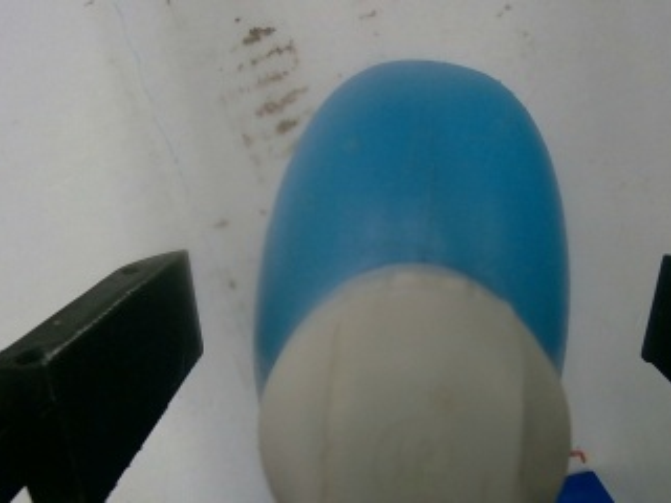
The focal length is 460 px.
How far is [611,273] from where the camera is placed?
219mm

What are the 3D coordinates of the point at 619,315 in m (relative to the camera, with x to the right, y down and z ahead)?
(0.146, 0.033, 0.221)

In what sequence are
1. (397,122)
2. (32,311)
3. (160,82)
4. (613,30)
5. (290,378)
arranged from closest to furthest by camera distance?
(290,378) → (397,122) → (613,30) → (160,82) → (32,311)

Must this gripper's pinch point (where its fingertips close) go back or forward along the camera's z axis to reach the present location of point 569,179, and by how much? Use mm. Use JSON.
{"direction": "forward", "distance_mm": 103}

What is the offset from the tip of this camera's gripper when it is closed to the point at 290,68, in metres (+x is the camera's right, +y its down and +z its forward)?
(-0.041, -0.098, 0.115)

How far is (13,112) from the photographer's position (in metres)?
0.25

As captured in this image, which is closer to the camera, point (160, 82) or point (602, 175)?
point (602, 175)

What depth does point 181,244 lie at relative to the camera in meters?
0.25

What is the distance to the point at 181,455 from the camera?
0.871 feet

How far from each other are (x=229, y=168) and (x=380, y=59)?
9.3 centimetres

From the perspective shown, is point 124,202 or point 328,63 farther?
point 124,202

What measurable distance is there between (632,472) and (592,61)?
0.21 meters

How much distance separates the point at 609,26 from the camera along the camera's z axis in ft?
0.67

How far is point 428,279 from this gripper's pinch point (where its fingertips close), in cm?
6.4

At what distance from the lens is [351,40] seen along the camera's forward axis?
221 mm

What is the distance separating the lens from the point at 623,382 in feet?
0.74

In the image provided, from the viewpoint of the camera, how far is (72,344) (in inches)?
2.50

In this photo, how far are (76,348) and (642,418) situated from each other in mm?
266

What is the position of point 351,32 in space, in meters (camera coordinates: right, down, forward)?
(0.008, -0.106, 0.220)

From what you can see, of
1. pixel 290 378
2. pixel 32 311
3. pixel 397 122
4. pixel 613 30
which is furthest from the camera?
pixel 32 311

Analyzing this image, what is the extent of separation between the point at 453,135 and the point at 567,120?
7.01 inches

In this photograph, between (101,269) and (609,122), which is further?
(101,269)

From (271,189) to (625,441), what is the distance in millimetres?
230

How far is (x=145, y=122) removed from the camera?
241 millimetres

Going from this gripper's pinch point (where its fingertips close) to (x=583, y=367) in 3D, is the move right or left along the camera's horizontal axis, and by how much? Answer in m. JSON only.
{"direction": "right", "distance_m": 0.110}

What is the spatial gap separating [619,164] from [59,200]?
0.29m

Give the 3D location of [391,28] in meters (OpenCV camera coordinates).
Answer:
(0.027, -0.108, 0.218)
